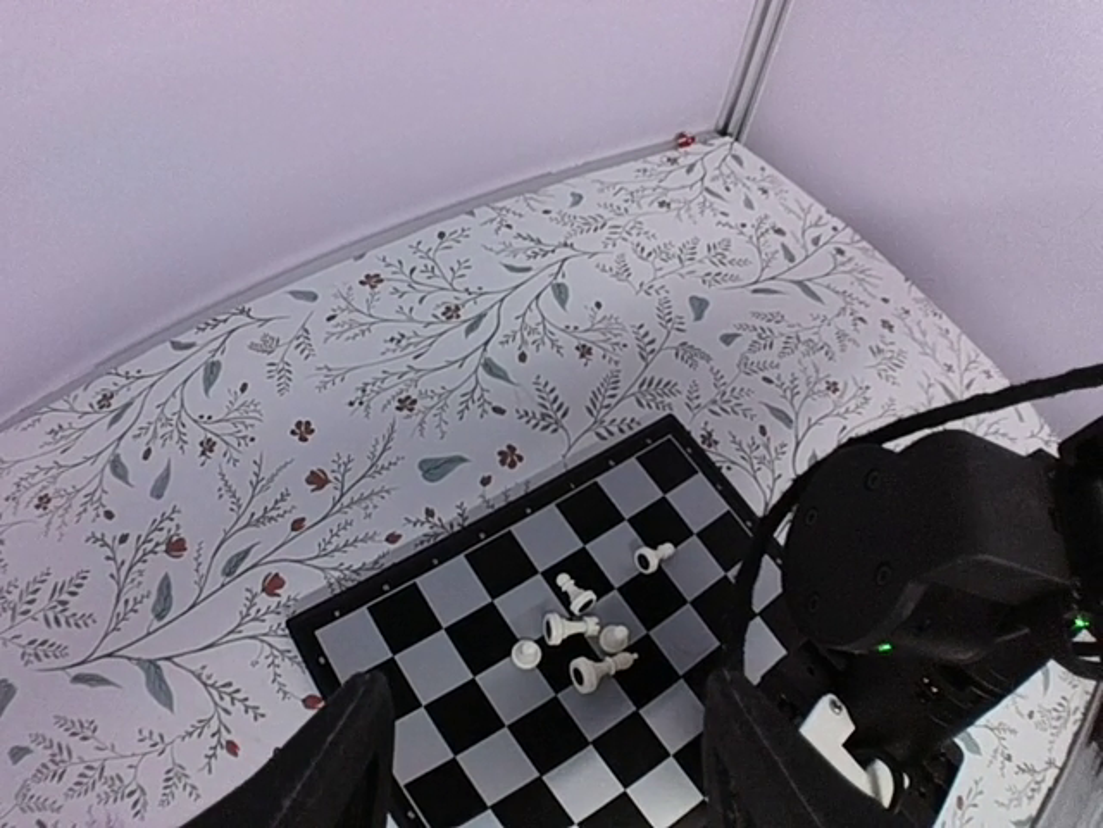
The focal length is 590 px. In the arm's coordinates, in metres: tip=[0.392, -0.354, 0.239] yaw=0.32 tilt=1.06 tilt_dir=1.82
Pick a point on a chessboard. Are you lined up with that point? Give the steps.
Chessboard: at (504, 746)
Where the gripper would land if lowered vertically: (494, 744)
Offset right in the image ≈ 0.005 m
Offset up in the image ≈ -0.001 m
Image right, in the arm's axes = (cos(yaw), sin(yaw)) = (cos(0.32), sin(0.32)) = (0.949, 0.315)
Image up, in the arm's axes = (-sin(yaw), cos(yaw)) = (-0.315, 0.949)
Move = offset right · image right + offset up · image up = 0.005 · (0.949, 0.315) + (-0.001) · (-0.315, 0.949) = (0.005, 0.001) m
Target = tip + move = (0.392, -0.354) + (0.005, 0.001) = (0.397, -0.353) m
Length of the move = √(0.005² + 0.001²) = 0.005 m
Lined up (within 0.02 m)? 0.005 < 0.02, so yes
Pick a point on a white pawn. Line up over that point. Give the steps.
White pawn: at (588, 673)
Where the gripper would land if lowered vertically: (494, 744)
Offset right in the image ≈ 0.046 m
Offset up in the image ≈ 0.037 m
Image right, in the arm's axes = (cos(yaw), sin(yaw)) = (cos(0.32), sin(0.32)) = (0.949, 0.315)
Image up, in the arm's axes = (-sin(yaw), cos(yaw)) = (-0.315, 0.949)
Move = offset right · image right + offset up · image up = 0.046 · (0.949, 0.315) + 0.037 · (-0.315, 0.949) = (0.032, 0.050) m
Target = tip + move = (0.392, -0.354) + (0.032, 0.050) = (0.424, -0.304) m
Length of the move = √(0.032² + 0.050²) = 0.059 m
Lined up before the move (within 0.02 m)? 0.059 ≥ 0.02, so no
